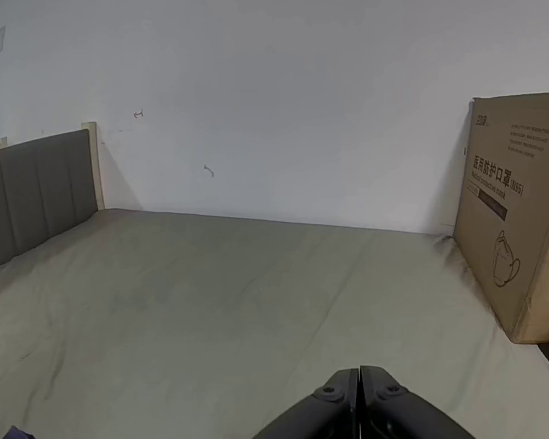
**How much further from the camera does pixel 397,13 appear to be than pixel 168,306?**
17.9 cm.

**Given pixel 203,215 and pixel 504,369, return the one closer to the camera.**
Pixel 504,369.

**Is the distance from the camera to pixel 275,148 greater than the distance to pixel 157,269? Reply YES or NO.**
YES.

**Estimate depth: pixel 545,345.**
43.5 cm.

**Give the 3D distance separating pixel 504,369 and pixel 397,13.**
104.4 cm.

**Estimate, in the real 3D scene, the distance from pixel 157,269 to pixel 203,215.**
43.5 cm.

